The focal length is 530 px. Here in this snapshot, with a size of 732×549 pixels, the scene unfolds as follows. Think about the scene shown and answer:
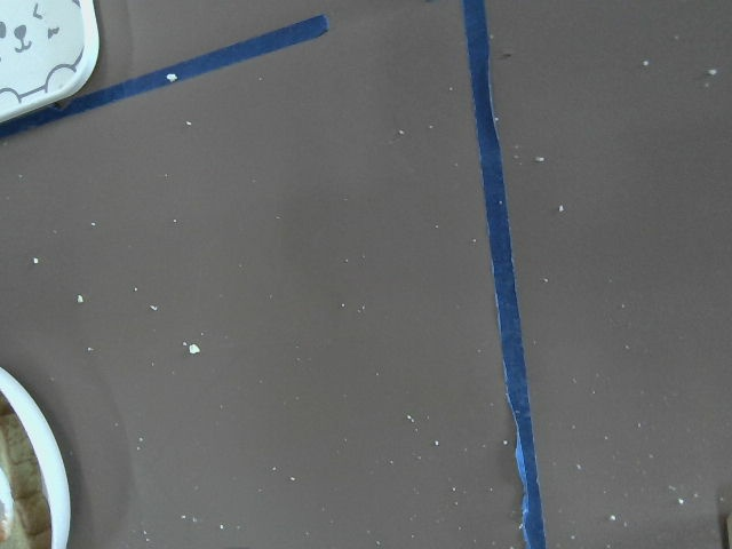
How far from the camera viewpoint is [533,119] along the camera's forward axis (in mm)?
232

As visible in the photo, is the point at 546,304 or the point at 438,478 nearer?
the point at 546,304

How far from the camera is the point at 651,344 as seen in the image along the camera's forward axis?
225 mm

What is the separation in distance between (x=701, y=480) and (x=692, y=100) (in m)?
0.158

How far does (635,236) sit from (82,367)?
1.133ft

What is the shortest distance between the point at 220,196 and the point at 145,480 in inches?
7.80

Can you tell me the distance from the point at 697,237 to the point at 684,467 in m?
0.098

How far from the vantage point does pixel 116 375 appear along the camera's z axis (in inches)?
13.73

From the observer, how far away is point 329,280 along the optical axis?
0.919 ft

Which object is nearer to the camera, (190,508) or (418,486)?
(418,486)

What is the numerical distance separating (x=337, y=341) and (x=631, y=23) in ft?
0.647

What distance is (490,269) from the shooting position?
0.810ft

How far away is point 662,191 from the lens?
217mm

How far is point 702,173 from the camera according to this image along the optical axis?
0.690 ft

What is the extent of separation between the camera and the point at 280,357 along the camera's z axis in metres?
0.298

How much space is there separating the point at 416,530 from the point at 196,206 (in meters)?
0.216

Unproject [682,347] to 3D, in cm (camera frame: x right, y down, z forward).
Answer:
(13.2, 3.1, 22.1)

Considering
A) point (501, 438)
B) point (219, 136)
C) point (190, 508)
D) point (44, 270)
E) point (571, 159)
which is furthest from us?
point (44, 270)

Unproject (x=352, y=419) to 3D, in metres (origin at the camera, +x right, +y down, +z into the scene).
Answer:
(-0.008, 0.079, 0.285)

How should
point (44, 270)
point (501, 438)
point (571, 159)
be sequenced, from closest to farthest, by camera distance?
point (571, 159) → point (501, 438) → point (44, 270)

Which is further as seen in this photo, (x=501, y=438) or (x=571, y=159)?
(x=501, y=438)

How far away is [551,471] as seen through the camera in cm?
24.7

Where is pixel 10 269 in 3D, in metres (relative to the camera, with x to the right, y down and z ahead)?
(-0.255, -0.002, 0.377)
